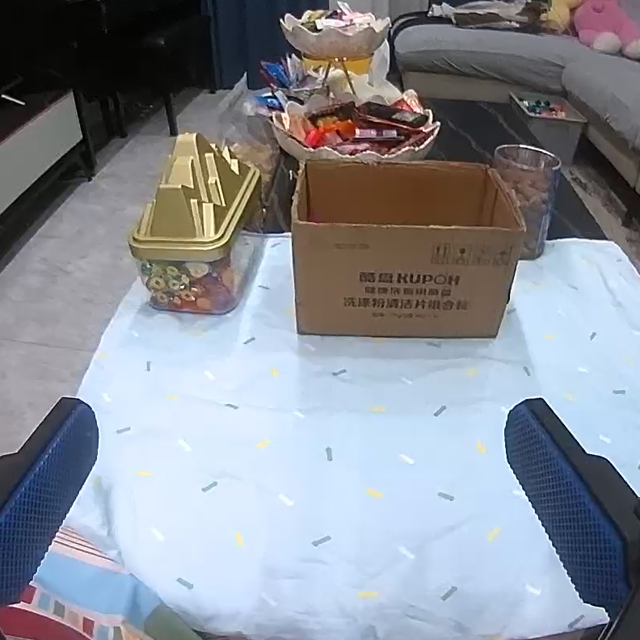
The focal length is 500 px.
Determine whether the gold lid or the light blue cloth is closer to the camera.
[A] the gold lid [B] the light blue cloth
B
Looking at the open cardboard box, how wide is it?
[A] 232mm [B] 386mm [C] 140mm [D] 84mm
A
